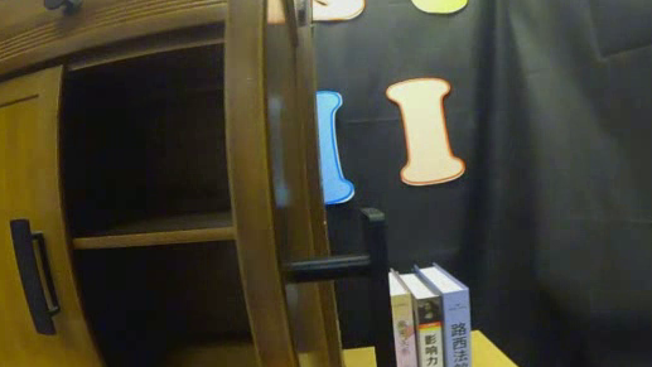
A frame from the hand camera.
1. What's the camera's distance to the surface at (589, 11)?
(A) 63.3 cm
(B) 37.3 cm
A
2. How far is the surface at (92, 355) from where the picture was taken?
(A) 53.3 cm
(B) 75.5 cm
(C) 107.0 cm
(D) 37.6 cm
D
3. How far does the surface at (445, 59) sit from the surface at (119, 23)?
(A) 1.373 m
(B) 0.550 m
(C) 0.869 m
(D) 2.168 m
C
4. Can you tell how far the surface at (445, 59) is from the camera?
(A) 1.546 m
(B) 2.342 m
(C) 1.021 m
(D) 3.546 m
C
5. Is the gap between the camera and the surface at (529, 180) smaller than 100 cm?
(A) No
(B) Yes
B
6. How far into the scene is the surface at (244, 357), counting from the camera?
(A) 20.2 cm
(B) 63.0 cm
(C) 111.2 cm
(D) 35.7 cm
B
